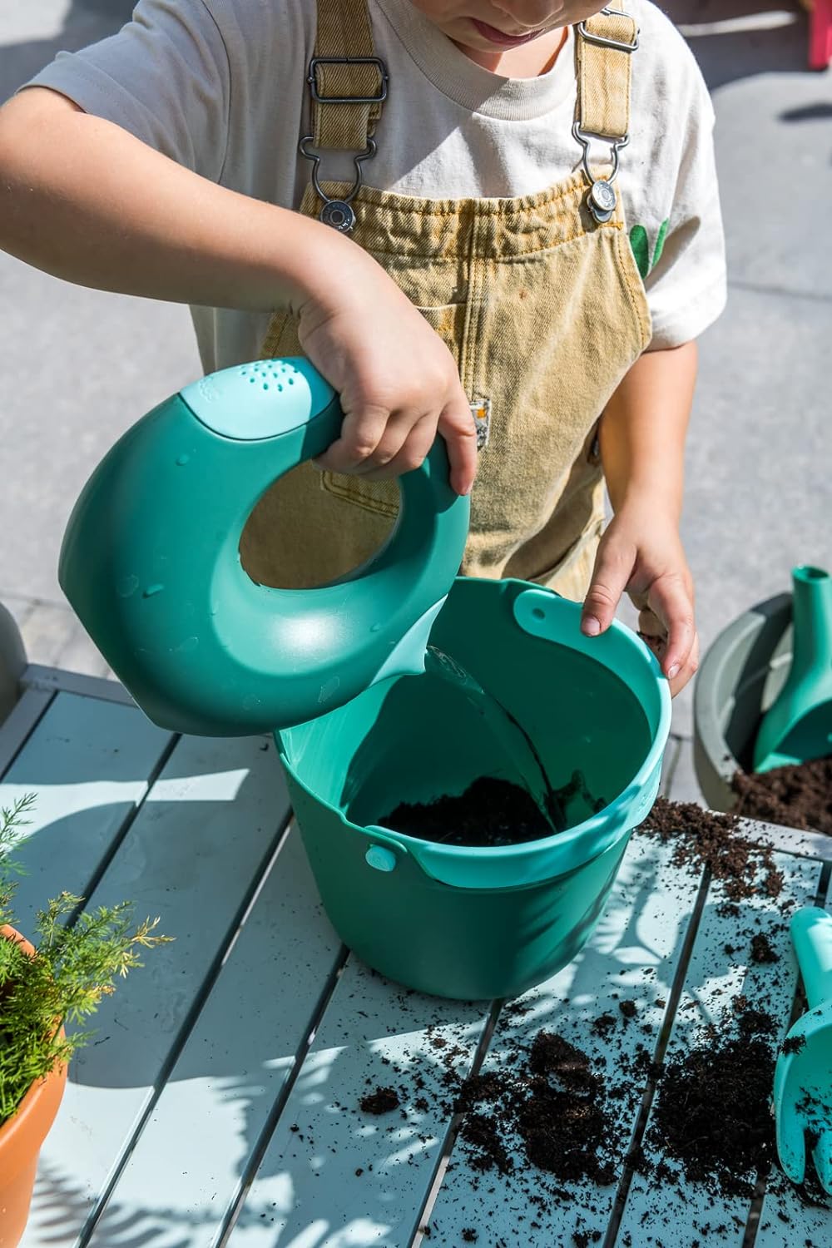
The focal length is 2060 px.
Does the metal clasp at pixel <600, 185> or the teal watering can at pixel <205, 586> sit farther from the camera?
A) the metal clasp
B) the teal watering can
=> A
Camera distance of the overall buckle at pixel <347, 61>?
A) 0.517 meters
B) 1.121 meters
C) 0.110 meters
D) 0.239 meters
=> B
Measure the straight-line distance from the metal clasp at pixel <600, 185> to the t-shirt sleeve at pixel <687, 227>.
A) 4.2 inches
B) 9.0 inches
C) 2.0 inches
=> A
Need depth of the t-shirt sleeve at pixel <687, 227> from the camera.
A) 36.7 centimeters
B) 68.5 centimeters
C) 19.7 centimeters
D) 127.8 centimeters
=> D
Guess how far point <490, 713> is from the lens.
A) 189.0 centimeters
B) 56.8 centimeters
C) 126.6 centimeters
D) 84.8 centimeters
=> C
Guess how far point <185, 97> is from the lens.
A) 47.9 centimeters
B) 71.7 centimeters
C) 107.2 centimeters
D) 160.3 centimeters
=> C
